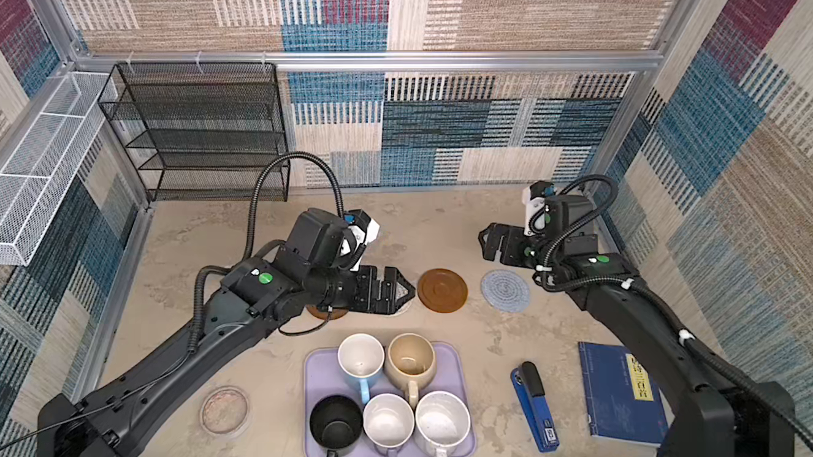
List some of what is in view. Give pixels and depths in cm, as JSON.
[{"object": "blue-grey woven round coaster", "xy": [505, 290], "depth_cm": 102.6}, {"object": "beige ceramic mug", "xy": [410, 362], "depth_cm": 91.4}, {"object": "white mug blue handle", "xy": [359, 356], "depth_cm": 88.8}, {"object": "black mug", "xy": [336, 419], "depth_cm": 84.1}, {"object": "white speckled mug", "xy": [442, 417], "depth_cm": 84.4}, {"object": "black wire shelf rack", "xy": [214, 135], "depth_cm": 113.3}]
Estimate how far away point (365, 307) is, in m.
0.634
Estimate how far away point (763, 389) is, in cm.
43.5
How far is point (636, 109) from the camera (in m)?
1.055
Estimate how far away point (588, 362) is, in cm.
91.4
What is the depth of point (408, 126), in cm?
113.0
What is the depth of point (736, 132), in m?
0.788
